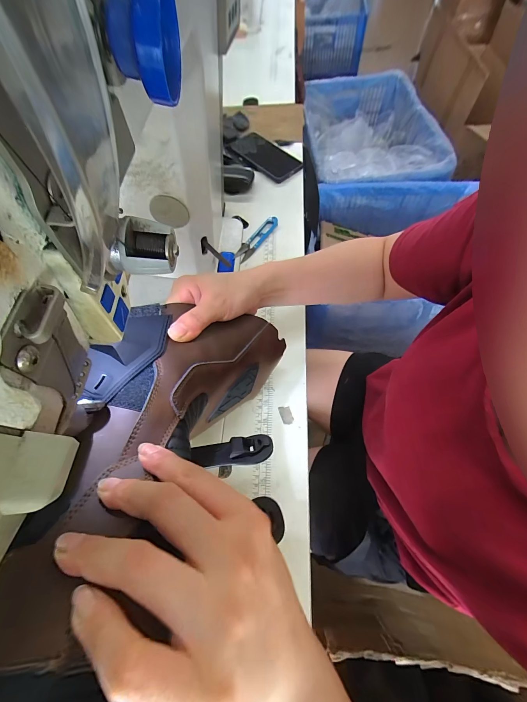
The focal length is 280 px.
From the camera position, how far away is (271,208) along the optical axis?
0.56m

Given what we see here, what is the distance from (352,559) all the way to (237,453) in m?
0.37

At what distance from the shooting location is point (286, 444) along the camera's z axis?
38.0 centimetres

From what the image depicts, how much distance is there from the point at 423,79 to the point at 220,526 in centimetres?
226.7

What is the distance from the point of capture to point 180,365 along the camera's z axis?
240 millimetres

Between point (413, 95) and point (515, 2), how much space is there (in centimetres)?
91.3

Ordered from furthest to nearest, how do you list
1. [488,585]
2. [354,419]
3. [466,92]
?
[466,92], [354,419], [488,585]

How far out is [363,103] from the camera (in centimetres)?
144.1

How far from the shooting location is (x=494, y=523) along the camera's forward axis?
18.7cm

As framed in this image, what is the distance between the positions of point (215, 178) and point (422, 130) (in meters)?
1.01

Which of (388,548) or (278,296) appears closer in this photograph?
(278,296)

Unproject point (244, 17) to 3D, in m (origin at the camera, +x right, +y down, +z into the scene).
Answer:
(-0.099, -1.744, 1.463)

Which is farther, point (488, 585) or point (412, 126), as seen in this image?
point (412, 126)

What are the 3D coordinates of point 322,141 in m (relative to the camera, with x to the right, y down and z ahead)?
(0.291, -1.028, 1.370)

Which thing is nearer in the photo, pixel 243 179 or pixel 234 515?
pixel 234 515

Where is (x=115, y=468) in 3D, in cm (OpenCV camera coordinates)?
(-9.5, 7.6, 17.9)

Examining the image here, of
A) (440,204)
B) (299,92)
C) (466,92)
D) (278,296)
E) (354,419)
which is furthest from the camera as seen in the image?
(299,92)

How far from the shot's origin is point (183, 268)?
0.43 metres

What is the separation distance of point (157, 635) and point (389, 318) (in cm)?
72.5

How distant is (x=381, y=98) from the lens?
1371mm

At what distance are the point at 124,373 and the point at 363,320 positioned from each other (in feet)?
2.06

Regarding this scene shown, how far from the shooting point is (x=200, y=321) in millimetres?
255

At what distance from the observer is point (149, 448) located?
0.18m
